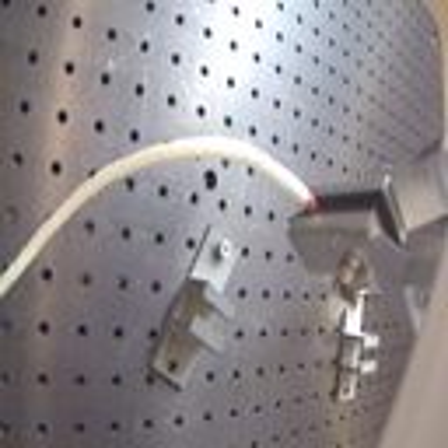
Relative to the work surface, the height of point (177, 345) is 0 mm.
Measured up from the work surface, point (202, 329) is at 28 mm.
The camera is 228 mm above the work surface.
